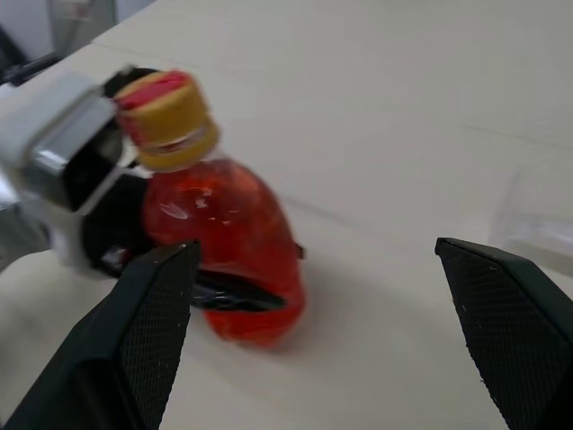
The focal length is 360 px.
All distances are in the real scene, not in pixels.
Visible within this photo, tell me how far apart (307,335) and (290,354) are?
0.052 feet

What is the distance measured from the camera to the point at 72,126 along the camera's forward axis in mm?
139

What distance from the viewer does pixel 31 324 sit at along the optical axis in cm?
28.4

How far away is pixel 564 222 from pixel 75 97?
29.5 cm

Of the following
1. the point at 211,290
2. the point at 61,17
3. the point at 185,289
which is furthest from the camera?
the point at 61,17

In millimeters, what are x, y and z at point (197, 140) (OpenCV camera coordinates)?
(-33, -27, 131)

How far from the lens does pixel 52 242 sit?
18.8 cm

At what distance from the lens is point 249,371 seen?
0.729ft

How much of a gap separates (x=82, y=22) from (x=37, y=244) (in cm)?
88.6

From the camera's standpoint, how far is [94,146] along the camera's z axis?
0.473 ft

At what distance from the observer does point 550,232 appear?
0.781 feet

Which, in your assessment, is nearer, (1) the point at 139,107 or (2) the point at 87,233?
(1) the point at 139,107

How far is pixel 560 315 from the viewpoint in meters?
0.063

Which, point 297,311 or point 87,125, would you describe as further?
point 297,311

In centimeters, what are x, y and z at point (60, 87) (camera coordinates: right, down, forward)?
(-9.2, -5.2, 14.3)

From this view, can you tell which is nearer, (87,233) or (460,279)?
(460,279)

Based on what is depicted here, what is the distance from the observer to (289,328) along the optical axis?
214mm

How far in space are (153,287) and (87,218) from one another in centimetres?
12.5

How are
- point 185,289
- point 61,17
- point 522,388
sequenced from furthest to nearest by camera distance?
1. point 61,17
2. point 185,289
3. point 522,388

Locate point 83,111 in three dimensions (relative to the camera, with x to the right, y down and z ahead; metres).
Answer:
(-0.083, -0.042, 0.142)

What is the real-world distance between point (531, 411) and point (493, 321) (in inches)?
0.68

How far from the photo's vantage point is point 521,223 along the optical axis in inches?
9.73

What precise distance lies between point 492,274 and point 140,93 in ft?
0.392
